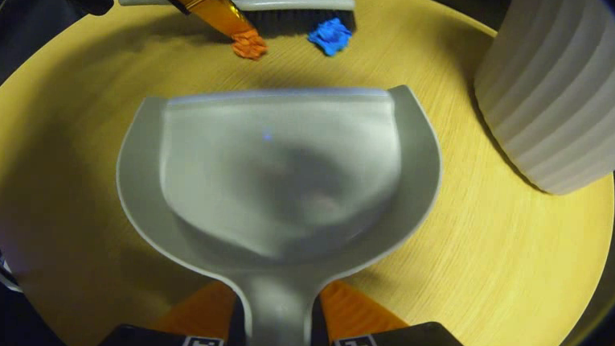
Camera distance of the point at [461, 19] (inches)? 12.8
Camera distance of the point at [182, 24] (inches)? 11.3
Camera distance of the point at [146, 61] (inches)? 9.9
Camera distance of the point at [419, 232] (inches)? 7.0
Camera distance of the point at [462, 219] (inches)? 7.1
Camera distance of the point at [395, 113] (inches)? 6.8
